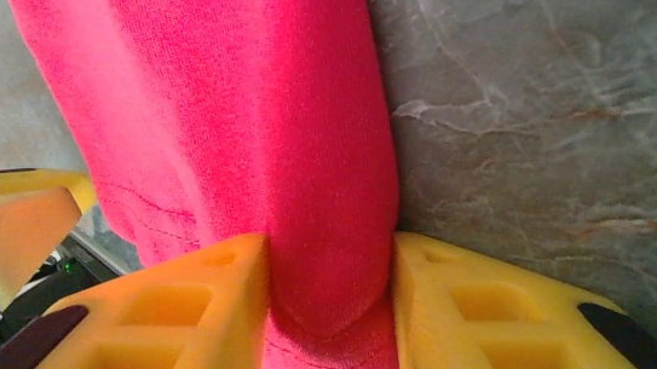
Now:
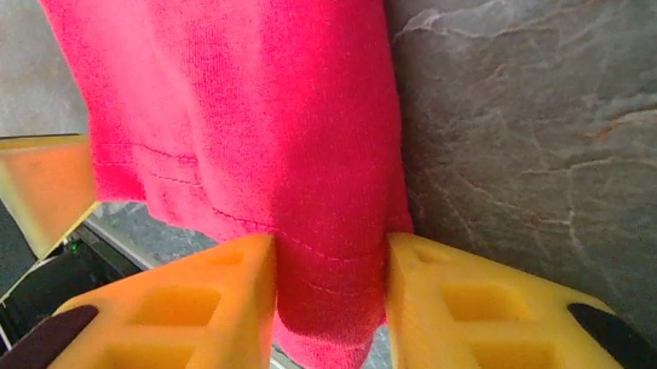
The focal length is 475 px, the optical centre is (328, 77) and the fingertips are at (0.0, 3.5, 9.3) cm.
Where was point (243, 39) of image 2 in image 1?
[236, 122]
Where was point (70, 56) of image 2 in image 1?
[62, 99]
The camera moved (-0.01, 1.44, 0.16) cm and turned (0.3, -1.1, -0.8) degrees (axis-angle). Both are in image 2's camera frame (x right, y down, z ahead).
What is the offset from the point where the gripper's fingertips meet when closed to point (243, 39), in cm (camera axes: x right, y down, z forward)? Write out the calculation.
In image 1: (236, 122)
Lens distortion: small
With the camera's turn undone = (236, 122) rotated by (-0.3, 1.1, 0.8) degrees = (245, 123)
Shift in y = 123 - 39 = 84 px
Pixels from centre = 123 - 77 = 46 px
Depth = (focal length * move down - pixels from centre * move ahead) / shift = (475 * 1.44 - 46 * 0.16) / 84 = (684 - 7.36) / 84 = 676.64 / 84 = 8.1 cm
Right of the camera = (x - centre x) * depth / focal length = (243 - 328) * 8.1 / 475 = -1.4 cm
Down from the camera = (y - centre y) * depth / focal length = (39 - 77) * 8.1 / 475 = -0.6 cm
Offset = (right, down, depth) - fingertips = (-1.4, -0.6, 8.1) - (0.0, 3.5, 9.3) = (-1.4, -4.1, -1.2) cm
Would closing now pinch that exact spot? no
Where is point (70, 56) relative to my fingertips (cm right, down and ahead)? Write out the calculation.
In image 1: (62, 99)
Lens distortion: small
With the camera's turn undone = (62, 99) rotated by (-0.3, 1.1, 0.8) degrees = (73, 98)
Shift in y = 98 - 56 = 42 px
Pixels from centre = 98 - 77 = 21 px
Depth = (focal length * move down - pixels from centre * move ahead) / shift = (475 * 1.44 - 21 * 0.16) / 42 = (684 - 3.36) / 42 = 680.64 / 42 = 16.2 cm
Right of the camera = (x - centre x) * depth / focal length = (70 - 328) * 16.2 / 475 = -8.8 cm
Down from the camera = (y - centre y) * depth / focal length = (56 - 77) * 16.2 / 475 = -0.7 cm
Offset = (right, down, depth) - fingertips = (-8.8, -0.7, 16.2) - (0.0, 3.5, 9.3) = (-8.8, -4.2, 6.9) cm
Would closing now pinch that exact spot? no
